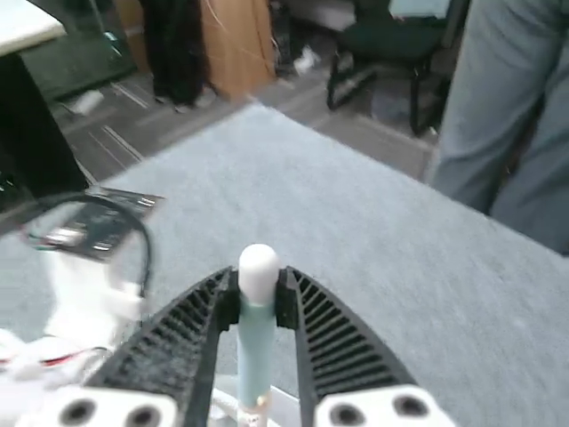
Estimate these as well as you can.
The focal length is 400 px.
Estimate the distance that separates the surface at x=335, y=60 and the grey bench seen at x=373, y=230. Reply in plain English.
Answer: Somewhere around 52.7 inches.
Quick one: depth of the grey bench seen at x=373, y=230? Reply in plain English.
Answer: I'd say 19.3 inches.
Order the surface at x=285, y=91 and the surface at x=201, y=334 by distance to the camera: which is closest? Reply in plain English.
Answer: The surface at x=201, y=334.
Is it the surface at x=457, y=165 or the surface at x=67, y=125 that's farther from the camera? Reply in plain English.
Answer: It's the surface at x=67, y=125.
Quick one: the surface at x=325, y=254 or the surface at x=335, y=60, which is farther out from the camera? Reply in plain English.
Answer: That's the surface at x=335, y=60.
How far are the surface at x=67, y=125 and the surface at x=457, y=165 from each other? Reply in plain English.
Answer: 68.2 inches or so.
